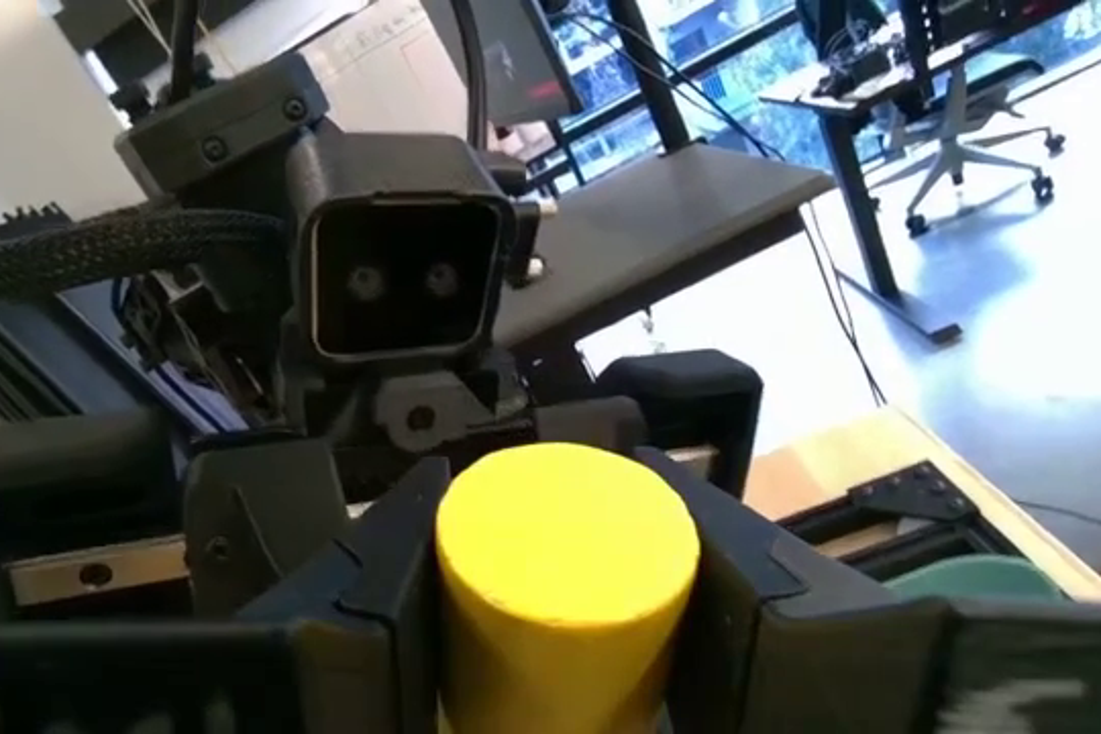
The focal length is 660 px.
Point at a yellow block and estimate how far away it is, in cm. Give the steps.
Position in the image: (567, 531)
Edge pixels: (445, 589), (690, 589)
Apparent span = 690 - 445 = 245 px
Real span ≈ 2.6 cm
Distance from the camera = focal length · real span / apparent span = 660 · 2.6 / 245 = 7.0 cm
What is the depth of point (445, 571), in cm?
7.3
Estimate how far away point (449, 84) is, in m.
2.765
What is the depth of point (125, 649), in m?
0.036
